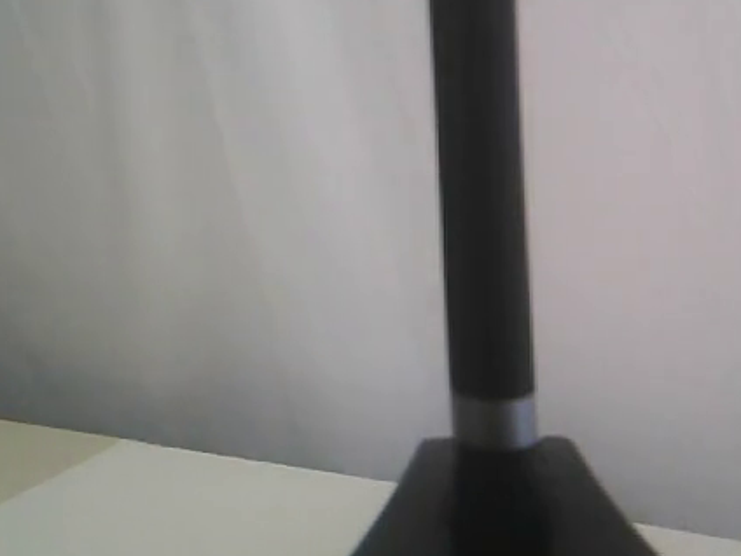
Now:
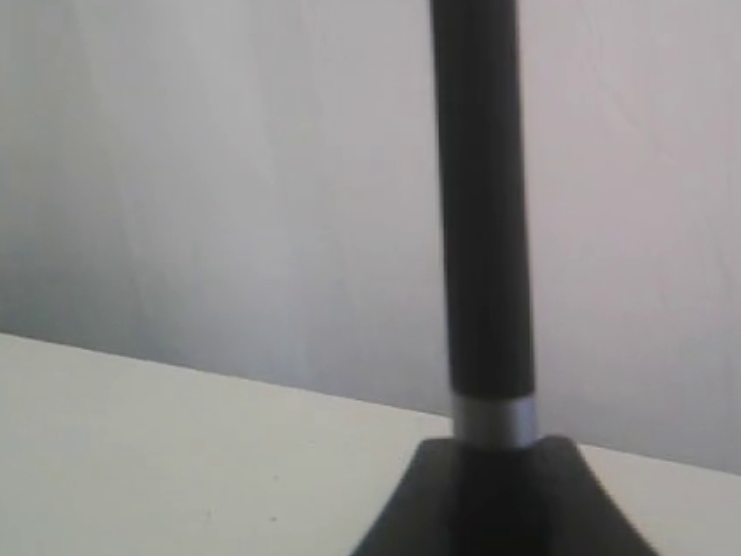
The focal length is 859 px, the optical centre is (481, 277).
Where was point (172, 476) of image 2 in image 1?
out of view
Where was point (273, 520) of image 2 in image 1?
out of view
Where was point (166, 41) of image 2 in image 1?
[318, 197]
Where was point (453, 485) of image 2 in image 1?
on the gripper
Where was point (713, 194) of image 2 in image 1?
out of view
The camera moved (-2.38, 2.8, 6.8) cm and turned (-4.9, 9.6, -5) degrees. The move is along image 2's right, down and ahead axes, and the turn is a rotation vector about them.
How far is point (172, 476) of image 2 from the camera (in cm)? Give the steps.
In image 1: out of view, so can't triangulate
Depth by eye ~ 53.1 cm
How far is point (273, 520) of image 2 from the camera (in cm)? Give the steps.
In image 1: out of view, so can't triangulate
Depth by eye ~ 48.2 cm
